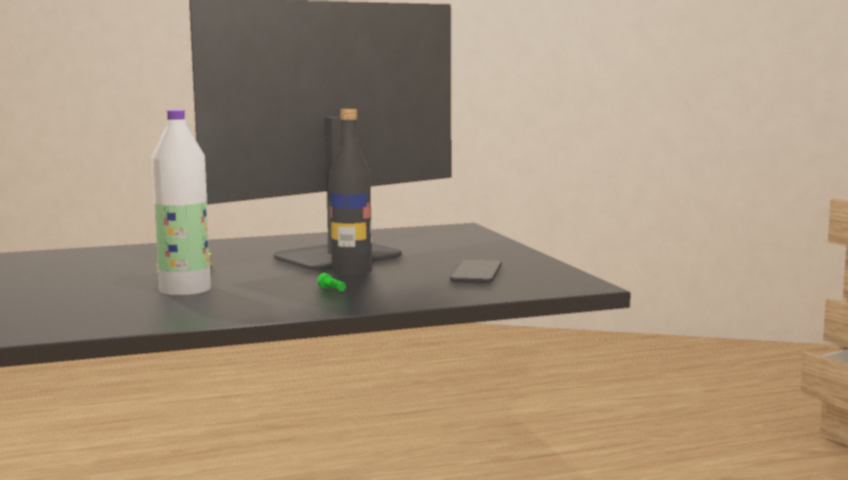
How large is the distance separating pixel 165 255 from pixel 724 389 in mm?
2321

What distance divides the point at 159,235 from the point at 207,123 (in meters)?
0.230

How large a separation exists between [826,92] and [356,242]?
2.601m

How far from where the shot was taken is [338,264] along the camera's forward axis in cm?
190.1

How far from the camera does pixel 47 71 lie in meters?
4.658

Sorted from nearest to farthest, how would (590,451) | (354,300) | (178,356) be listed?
(354,300), (590,451), (178,356)

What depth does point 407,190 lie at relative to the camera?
4325 millimetres

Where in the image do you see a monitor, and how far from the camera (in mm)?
(300, 89), 1954 mm

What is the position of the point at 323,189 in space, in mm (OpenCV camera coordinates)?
(-197, -99, 2018)

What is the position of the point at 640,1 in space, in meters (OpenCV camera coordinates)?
(0.832, -0.917, 3.950)

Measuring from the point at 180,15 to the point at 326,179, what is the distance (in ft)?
8.904

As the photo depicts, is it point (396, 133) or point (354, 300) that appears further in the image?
point (396, 133)

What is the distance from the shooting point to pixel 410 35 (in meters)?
2.098

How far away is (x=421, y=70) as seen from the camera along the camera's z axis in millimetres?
2128

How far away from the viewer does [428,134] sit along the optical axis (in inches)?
85.17

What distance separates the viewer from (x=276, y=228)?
14.796 ft

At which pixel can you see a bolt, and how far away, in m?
(330,283), 1.765 m

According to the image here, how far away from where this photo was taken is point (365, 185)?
188.1cm

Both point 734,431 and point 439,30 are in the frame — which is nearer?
point 439,30
